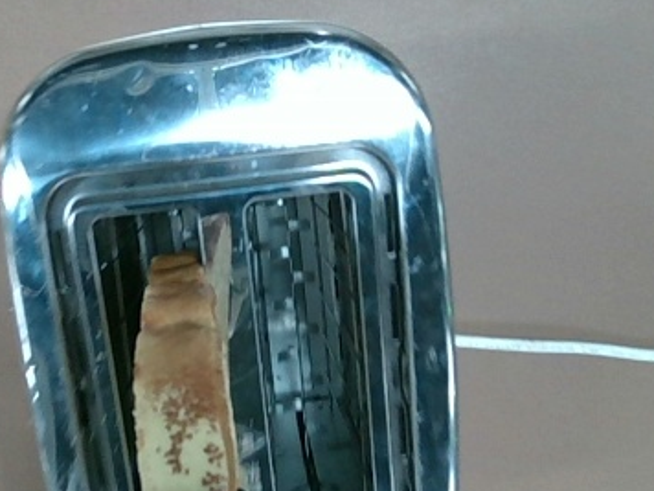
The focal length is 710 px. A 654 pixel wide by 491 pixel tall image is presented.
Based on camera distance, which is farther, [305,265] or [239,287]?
[305,265]

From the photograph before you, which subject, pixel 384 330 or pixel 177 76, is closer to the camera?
pixel 177 76

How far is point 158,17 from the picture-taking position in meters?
0.390

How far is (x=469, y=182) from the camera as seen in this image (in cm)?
42.8

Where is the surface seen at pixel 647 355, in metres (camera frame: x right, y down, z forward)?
(0.197, 0.069, 0.462)

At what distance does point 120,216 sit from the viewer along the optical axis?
23.4 centimetres

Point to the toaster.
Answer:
(239, 306)

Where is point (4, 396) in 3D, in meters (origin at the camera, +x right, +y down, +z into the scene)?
(-0.200, 0.094, 0.419)

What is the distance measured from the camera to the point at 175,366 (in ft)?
0.487

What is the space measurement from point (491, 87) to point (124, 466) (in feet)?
0.954

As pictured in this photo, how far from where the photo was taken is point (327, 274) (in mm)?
327

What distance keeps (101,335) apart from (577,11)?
1.060ft

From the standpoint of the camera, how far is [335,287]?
316 millimetres

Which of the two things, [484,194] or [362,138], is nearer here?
[362,138]

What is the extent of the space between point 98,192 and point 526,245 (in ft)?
0.939

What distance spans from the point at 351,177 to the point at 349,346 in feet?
0.277

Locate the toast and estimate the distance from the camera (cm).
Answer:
(184,416), 13.7 cm

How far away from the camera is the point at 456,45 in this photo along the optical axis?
41.3cm

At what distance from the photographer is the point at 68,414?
243 millimetres
